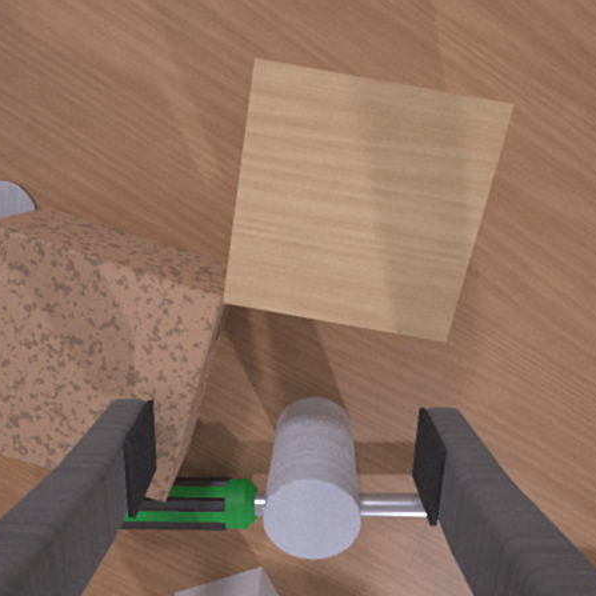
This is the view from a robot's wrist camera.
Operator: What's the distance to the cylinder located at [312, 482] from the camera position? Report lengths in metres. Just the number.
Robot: 0.133
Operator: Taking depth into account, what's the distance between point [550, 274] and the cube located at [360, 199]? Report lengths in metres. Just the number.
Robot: 0.088
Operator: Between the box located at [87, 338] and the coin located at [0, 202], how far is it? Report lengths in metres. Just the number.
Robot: 0.059
